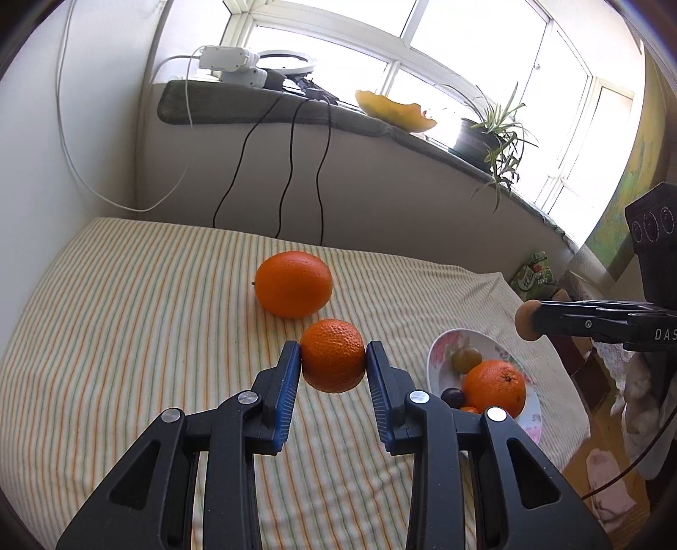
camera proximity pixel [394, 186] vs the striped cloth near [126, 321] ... striped cloth near [126, 321]
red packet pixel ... No red packet in view.
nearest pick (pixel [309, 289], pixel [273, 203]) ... pixel [309, 289]
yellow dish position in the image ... [393, 110]
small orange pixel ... [332, 356]
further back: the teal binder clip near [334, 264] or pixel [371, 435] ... Not in the image.
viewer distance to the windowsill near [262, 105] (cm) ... 35.1
